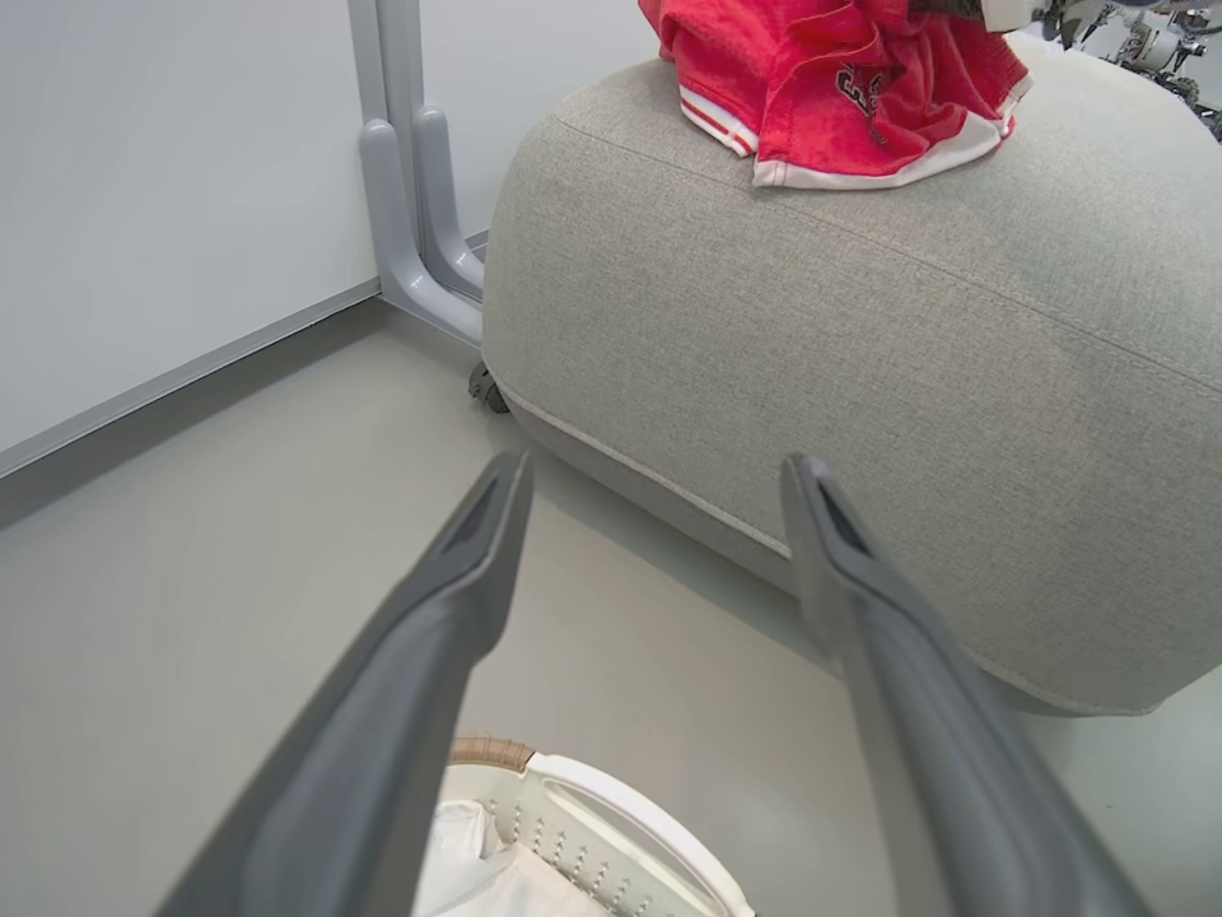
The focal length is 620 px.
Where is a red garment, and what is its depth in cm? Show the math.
Location: (861, 91)
Opposite edges: (681, 94), (1021, 94)
Apparent size = 1021 - 681 = 340 px
Real size: about 21.1 cm
Depth = focal length * real size / apparent size = 620 * 21.1 / 340 = 38.5 cm
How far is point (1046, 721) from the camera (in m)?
0.514
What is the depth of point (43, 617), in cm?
44.1
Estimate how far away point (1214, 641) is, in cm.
34.8
